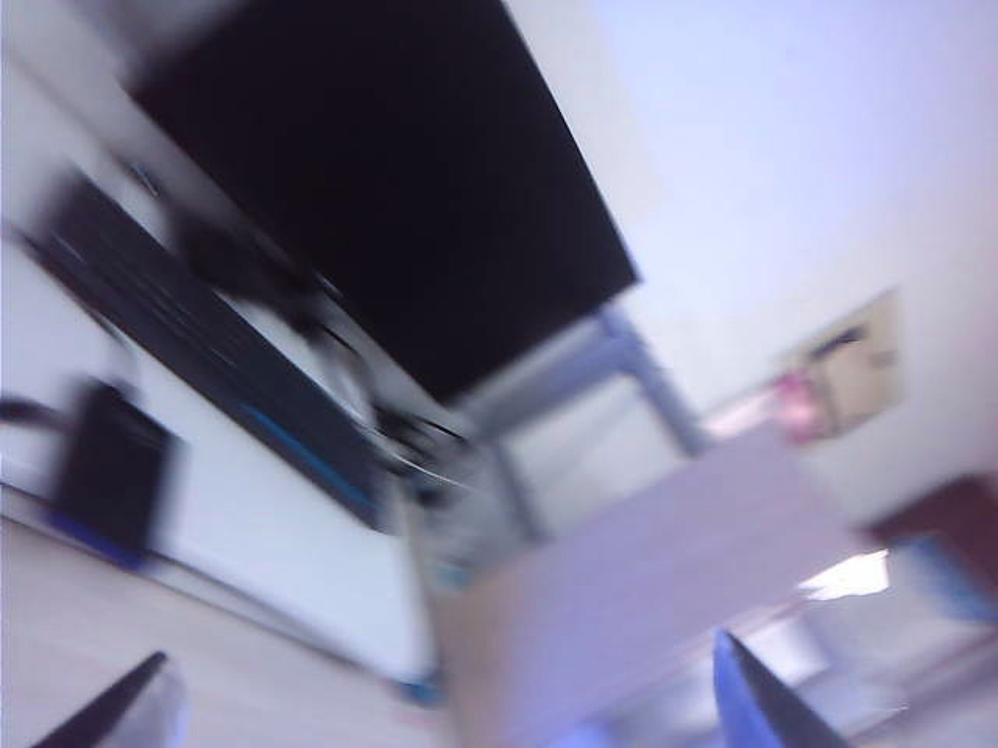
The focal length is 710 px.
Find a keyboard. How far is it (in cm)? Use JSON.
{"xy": [99, 253], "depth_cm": 54.8}
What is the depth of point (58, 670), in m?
0.41
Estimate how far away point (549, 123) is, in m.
0.75
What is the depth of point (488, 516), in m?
1.09
